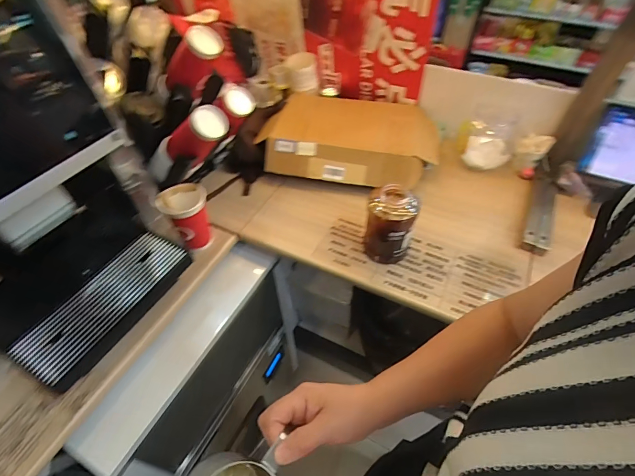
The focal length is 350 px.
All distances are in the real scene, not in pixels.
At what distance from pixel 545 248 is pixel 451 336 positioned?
0.471m

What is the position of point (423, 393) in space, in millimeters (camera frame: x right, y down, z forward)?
(116, 171, 383)

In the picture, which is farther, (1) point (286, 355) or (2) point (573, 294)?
(1) point (286, 355)

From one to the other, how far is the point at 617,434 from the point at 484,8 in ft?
8.335

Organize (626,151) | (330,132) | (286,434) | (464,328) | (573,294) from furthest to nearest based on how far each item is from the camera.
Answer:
(330,132)
(626,151)
(464,328)
(286,434)
(573,294)

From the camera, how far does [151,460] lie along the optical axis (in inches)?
31.54

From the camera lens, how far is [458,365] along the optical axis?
0.384 m

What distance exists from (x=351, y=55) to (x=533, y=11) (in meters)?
1.654

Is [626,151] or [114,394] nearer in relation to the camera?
[114,394]

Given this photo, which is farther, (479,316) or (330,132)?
(330,132)

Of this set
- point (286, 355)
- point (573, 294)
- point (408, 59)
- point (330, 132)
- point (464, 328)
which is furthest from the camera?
point (286, 355)

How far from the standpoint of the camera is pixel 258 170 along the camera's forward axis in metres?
0.886

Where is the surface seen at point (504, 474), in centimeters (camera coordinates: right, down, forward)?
(12.1, 15.3, 22.6)

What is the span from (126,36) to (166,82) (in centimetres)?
11.3

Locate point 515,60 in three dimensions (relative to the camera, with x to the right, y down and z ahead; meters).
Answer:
(1.258, -1.127, 2.224)

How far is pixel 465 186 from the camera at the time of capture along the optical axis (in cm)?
86.9

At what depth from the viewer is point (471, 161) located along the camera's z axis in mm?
903

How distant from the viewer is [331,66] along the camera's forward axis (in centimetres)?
100.6

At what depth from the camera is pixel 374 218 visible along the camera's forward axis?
656mm

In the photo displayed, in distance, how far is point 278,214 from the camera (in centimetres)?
84.8

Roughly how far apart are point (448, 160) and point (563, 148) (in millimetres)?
264

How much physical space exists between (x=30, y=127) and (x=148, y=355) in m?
0.683

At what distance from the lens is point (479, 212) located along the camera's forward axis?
83.1 cm
